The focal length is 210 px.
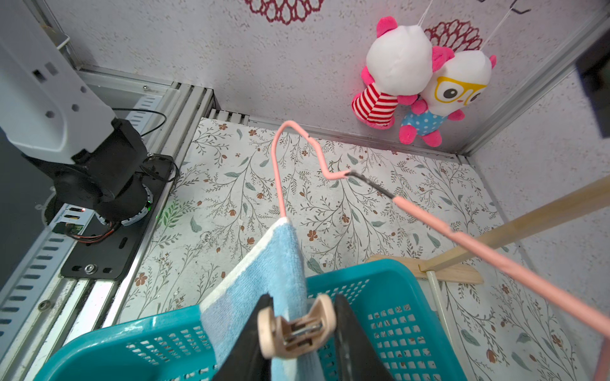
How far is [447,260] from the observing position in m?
0.321

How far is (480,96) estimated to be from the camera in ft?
1.715

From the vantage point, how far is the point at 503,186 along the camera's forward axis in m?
0.543

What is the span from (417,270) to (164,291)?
0.393m

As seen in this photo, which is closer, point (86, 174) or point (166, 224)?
point (86, 174)

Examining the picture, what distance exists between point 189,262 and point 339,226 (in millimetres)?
253

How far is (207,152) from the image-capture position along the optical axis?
0.423 metres

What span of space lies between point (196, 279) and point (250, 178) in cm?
18.3

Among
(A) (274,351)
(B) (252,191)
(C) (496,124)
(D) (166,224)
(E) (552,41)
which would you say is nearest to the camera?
(A) (274,351)

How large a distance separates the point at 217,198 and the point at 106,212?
0.477 feet

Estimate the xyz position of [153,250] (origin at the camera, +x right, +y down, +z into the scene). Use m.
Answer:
(-0.217, 0.088, 0.311)

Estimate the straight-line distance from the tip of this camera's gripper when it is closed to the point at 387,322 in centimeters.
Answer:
24.4

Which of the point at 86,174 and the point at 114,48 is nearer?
the point at 86,174

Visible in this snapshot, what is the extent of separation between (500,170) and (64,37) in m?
1.012

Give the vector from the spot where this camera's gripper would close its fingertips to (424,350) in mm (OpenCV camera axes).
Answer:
(135, 120, 142)

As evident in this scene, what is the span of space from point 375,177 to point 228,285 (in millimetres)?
402

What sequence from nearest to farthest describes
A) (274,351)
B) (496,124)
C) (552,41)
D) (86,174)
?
(274,351) < (86,174) < (552,41) < (496,124)

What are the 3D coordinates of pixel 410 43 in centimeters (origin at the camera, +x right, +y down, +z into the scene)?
(18.5, -22.9, 36.4)

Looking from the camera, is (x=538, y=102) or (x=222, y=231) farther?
(x=538, y=102)

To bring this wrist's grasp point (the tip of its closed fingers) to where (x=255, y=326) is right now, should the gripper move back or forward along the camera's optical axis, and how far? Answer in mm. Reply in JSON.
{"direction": "back", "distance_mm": 22}

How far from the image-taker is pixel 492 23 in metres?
0.406

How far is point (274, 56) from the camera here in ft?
1.523

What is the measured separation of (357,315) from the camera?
0.319 meters

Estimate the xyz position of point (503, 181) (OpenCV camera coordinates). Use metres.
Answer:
(0.513, -0.013, 0.542)

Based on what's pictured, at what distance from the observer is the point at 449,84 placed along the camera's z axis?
1.341ft

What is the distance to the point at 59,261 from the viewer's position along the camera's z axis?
281mm

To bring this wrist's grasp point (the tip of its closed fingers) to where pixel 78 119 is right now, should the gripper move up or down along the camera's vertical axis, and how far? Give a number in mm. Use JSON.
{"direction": "up", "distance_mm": 105}
